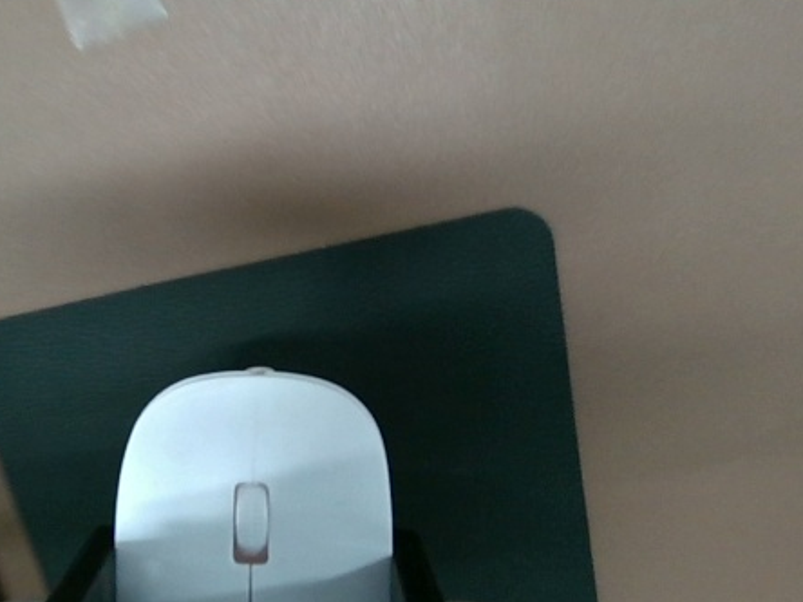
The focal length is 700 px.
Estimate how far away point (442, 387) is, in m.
0.193
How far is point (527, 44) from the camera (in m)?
0.170
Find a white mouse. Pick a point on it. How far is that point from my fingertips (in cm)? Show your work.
Where the fingertips would meet: pixel (254, 563), depth ≈ 16.4 cm
White mouse: pixel (254, 516), depth ≈ 14.4 cm
Forward = object depth - fingertip depth = 14.4 - 16.4 = -2.0 cm
Right of the fingertips ≈ 0.1 cm
Down from the fingertips ≈ -1.7 cm
Distance = √(forward² + right² + down²) = √((-2.0)² + 0.1² + (-1.7)²) = 2.6 cm
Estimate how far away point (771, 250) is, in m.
0.184
